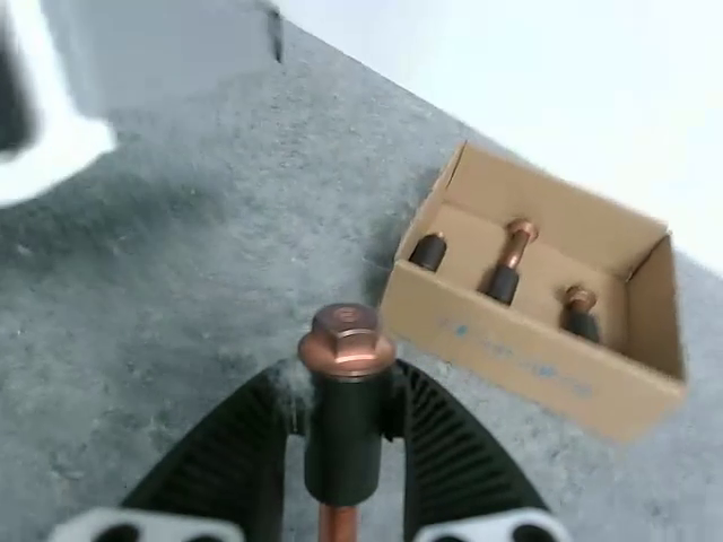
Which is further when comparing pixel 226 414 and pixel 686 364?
pixel 686 364

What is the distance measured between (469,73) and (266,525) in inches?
18.65

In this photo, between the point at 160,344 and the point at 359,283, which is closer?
the point at 160,344

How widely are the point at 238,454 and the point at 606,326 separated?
0.304m

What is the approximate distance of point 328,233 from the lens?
0.340 metres

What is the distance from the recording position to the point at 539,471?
249mm

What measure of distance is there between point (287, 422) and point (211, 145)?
31.9cm

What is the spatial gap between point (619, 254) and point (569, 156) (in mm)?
130

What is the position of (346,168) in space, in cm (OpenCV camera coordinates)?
(-2.1, -8.1, 40.2)

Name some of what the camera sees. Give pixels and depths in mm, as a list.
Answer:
- black sleeve [342,446]: 116 mm
- copper bolt [347,337]: 114 mm

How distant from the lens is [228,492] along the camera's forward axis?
8.2 centimetres

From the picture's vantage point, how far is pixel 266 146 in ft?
1.306

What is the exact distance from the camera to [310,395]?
0.114 meters

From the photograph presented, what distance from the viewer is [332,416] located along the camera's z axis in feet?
0.371

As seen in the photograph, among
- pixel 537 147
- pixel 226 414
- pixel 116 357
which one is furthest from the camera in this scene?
pixel 537 147

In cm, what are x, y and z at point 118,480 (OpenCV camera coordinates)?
(-10.0, 8.2, 20.1)

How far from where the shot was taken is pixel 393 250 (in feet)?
1.130

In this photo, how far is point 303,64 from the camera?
0.518m
